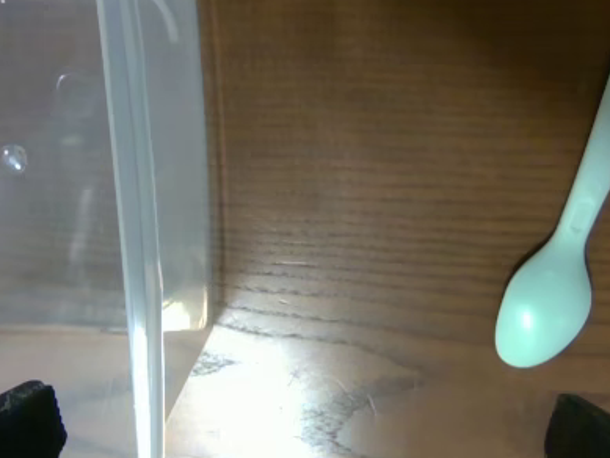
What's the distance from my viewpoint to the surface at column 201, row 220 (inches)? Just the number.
8.6
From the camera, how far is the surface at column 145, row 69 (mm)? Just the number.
203
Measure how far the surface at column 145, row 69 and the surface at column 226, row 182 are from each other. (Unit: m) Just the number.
0.055
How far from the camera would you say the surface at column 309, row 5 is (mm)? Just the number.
197
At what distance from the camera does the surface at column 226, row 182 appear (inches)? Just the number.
8.4
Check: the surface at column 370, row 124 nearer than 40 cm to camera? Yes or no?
Yes.
